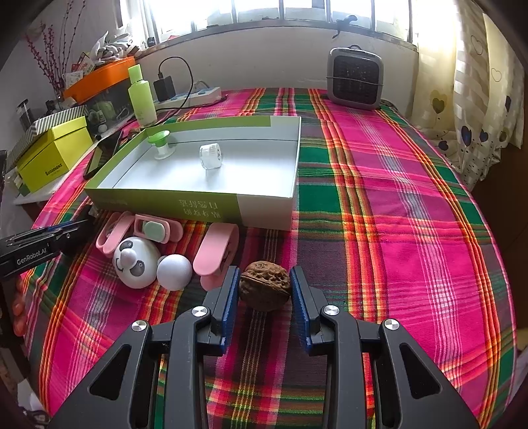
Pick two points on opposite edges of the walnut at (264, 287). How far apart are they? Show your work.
Physical size: about 3.0 cm
Opposite edges: (264, 260), (264, 312)
Size in the image = 312 - 260 = 52 px
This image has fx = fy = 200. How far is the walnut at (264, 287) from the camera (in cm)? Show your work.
Distance = focal length * physical size / size in the image = 200 * 3.0 / 52 = 11.5 cm
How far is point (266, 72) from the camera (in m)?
0.501
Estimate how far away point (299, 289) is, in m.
0.096
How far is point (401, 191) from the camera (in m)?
0.176
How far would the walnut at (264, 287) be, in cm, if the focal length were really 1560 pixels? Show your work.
Distance = focal length * physical size / size in the image = 1560 * 3.0 / 52 = 90.0 cm
